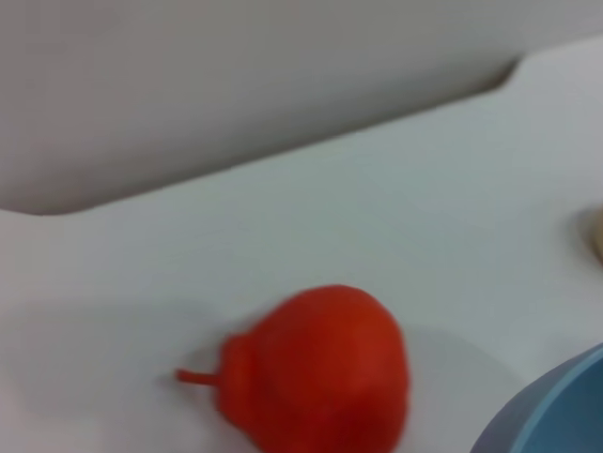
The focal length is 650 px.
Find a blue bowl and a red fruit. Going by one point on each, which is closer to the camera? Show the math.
Blue bowl: at (559, 452), depth ≈ 22.9 cm
Red fruit: at (312, 382), depth ≈ 26.0 cm
Comparison: 22.9 < 26.0
Answer: blue bowl
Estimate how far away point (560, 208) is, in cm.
41.0
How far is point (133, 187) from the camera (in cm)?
38.2
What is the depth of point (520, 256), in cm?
38.4
